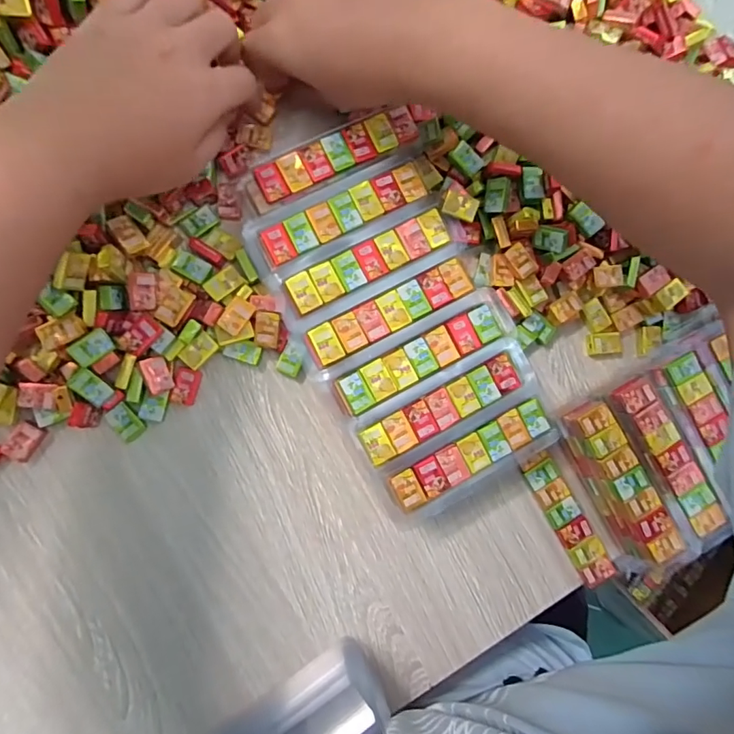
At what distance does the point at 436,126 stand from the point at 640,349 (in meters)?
0.24

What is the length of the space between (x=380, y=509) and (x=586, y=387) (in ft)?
0.64

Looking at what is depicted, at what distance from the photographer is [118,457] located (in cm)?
34.4

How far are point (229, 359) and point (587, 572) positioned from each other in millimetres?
321

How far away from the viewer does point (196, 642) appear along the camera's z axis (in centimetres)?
34.3

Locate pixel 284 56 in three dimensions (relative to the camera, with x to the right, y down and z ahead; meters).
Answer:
(-0.052, -0.194, 0.299)

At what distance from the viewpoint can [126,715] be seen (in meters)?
0.33

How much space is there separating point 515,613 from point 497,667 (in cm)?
8.4

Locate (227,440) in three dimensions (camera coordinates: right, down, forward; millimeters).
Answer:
(-104, 55, 356)

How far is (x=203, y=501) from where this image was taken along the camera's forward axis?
0.35 m

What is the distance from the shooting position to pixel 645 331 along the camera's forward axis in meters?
0.40

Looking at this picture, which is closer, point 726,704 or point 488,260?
point 726,704

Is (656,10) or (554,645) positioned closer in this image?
(656,10)

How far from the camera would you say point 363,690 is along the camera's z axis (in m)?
0.31

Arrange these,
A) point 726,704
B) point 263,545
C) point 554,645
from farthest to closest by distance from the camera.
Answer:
point 554,645, point 263,545, point 726,704

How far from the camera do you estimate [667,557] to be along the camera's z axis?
0.34 m

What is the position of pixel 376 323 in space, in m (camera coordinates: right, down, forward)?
(0.006, -0.030, 0.333)

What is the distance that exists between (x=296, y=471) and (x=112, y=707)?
0.661 ft

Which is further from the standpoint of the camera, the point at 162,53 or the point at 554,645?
the point at 554,645

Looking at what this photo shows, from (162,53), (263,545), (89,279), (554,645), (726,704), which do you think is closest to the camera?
(726,704)

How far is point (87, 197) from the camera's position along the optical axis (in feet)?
0.82

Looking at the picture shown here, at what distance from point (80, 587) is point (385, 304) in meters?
0.29

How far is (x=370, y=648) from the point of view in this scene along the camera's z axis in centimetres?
35.5
